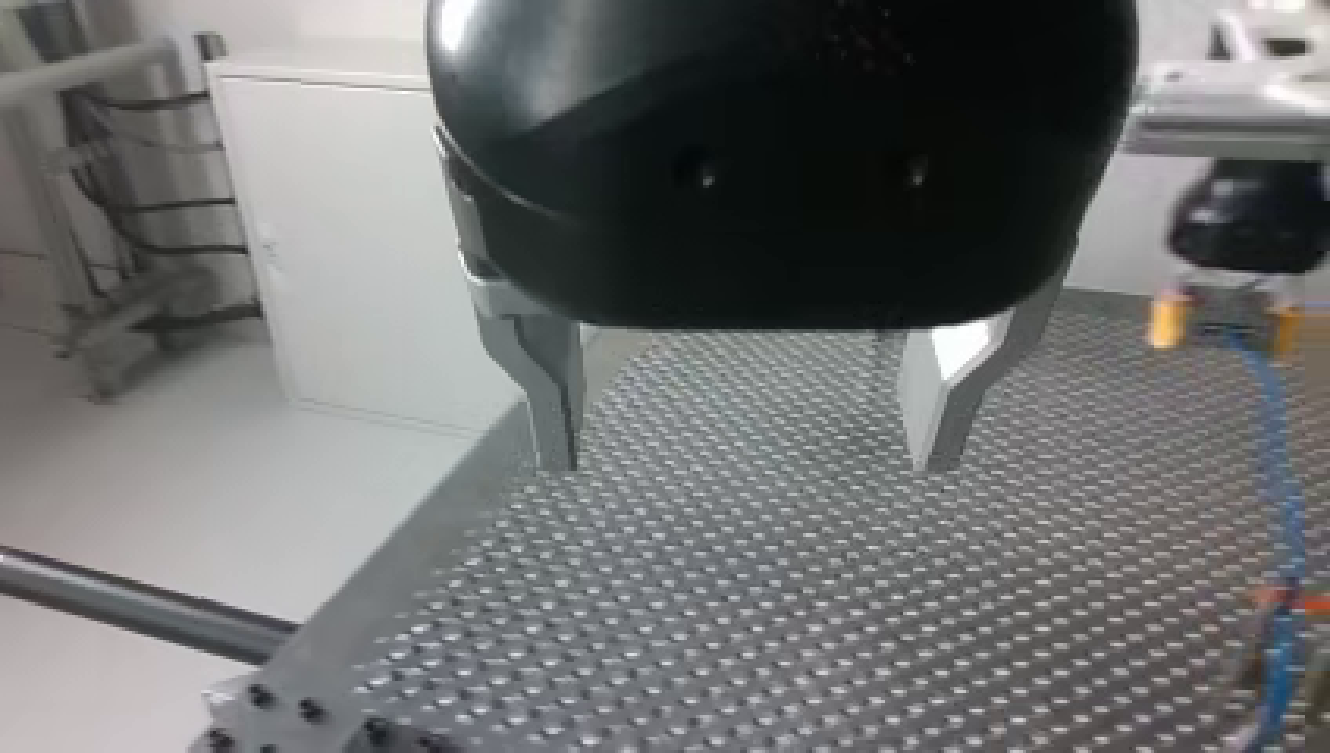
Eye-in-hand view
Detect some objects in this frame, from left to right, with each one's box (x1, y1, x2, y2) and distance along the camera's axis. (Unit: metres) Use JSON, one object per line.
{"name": "grey metal pipe", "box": [0, 546, 298, 665], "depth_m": 0.586}
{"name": "grey metal pipe", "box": [0, 38, 176, 110], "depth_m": 1.745}
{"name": "white cabinet", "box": [210, 41, 518, 433], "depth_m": 1.773}

